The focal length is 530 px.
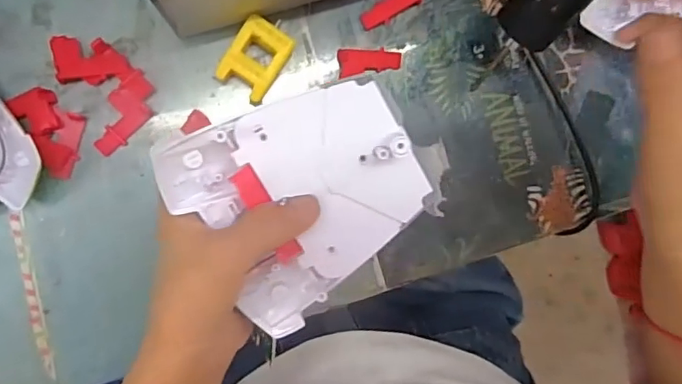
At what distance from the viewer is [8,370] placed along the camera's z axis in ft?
0.966

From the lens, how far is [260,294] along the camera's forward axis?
25.0 cm

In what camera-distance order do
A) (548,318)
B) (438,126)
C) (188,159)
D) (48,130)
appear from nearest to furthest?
(188,159) → (48,130) → (438,126) → (548,318)

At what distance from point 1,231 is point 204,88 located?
137 mm

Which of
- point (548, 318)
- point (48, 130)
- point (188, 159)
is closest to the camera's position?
point (188, 159)

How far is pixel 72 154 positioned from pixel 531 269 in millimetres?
1011

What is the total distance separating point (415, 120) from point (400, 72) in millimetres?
30

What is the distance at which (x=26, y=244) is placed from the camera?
29.2 centimetres

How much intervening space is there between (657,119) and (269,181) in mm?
166

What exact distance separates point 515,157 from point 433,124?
0.189ft

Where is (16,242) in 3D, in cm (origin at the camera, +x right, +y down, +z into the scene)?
(-17.9, 2.8, 29.1)

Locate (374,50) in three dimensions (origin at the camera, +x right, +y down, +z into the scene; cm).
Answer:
(2.0, -8.3, 30.9)

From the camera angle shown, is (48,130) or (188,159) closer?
(188,159)

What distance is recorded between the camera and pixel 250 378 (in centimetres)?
41.8

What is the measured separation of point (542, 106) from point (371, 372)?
0.732ft

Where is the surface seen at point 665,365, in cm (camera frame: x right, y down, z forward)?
(19.8, 10.6, 32.4)

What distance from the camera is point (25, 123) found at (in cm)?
27.6

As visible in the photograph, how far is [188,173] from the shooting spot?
240mm

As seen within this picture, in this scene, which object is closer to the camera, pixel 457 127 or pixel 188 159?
pixel 188 159

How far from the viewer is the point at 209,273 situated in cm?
23.2

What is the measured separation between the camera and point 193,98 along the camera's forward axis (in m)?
0.300

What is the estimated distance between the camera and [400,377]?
393mm

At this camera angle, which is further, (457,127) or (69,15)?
(457,127)
